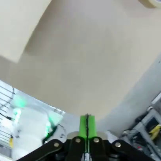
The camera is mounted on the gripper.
- depth reading for pixel <84, 109>: 18 inches
- straight-line distance pixel <2, 106> to pixel <84, 105>: 15 inches
- farther item, pixel <2, 106> vs pixel <120, 39>: pixel <2, 106>
- range delta pixel <154, 138> minus pixel <84, 105>: 54 inches
- distance from camera to pixel <52, 101>: 17 inches
- distance from camera to pixel <76, 12>: 13 inches
- real distance pixel <84, 109> to pixel <154, 138>: 76 inches
- spatial distance pixel <76, 12> to pixel <52, 101>: 10 inches
